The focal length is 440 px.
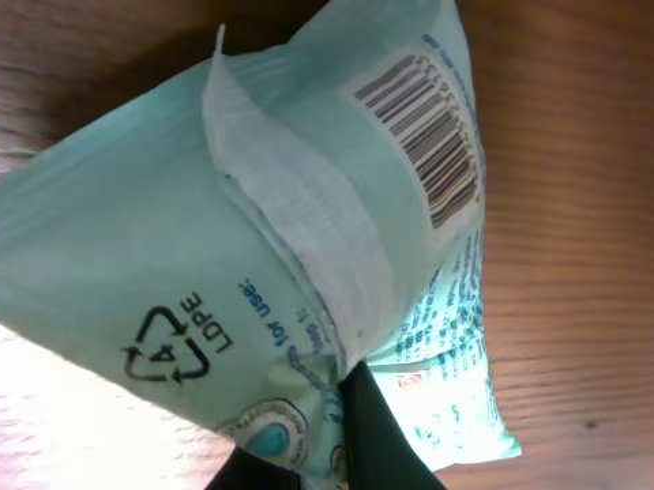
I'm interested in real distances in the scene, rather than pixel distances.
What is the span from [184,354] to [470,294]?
0.070m

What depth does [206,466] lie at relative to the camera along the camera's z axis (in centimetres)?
11.4

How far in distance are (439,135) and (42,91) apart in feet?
0.232

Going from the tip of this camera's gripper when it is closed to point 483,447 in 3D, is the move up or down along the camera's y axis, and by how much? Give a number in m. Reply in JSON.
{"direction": "down", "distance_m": 0.029}

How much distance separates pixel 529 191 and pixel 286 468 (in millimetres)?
93

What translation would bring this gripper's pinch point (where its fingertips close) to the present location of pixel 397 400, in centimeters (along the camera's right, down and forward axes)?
(2.2, 0.4, 1.6)

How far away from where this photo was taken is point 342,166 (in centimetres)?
7.4

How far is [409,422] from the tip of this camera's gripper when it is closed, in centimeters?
3.6

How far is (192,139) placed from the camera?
67 millimetres

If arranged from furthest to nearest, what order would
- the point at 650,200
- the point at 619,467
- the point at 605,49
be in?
the point at 619,467 → the point at 650,200 → the point at 605,49

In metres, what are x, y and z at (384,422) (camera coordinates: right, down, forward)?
(0.009, 0.028, 0.070)

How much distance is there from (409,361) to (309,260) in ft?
0.167

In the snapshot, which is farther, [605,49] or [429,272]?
[605,49]

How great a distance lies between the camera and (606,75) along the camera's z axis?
0.375 feet

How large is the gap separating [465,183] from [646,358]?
132 millimetres

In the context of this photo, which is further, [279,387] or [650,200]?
[650,200]

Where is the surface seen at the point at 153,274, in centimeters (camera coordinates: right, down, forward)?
(-2.5, 0.4, 6.2)

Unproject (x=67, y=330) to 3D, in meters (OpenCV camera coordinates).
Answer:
(-0.036, 0.012, 0.059)

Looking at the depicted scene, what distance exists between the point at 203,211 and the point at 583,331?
138 mm

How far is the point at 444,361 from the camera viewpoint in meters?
0.112

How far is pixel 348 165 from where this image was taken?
74 mm

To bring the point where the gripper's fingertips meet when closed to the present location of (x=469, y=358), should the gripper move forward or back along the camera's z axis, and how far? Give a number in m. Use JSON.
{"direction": "forward", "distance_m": 0.022}

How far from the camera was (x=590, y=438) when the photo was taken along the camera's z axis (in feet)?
0.576

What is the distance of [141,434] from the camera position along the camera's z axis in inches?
4.10

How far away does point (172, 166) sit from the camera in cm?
6.5

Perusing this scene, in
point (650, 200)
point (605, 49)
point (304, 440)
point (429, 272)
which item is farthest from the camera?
point (650, 200)

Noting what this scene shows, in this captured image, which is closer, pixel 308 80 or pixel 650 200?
pixel 308 80
